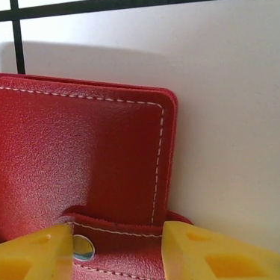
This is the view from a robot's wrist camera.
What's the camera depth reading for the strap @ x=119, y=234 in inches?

In this image, the depth of the strap @ x=119, y=234 is roughly 3.7 inches.

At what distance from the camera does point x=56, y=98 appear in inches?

Point x=56, y=98 appears at a camera distance of 3.5 inches.

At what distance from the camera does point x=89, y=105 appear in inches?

Point x=89, y=105 has a depth from the camera of 3.4 inches.

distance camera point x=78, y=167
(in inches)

Looking through the camera, point x=78, y=167 is about 3.7 inches away.

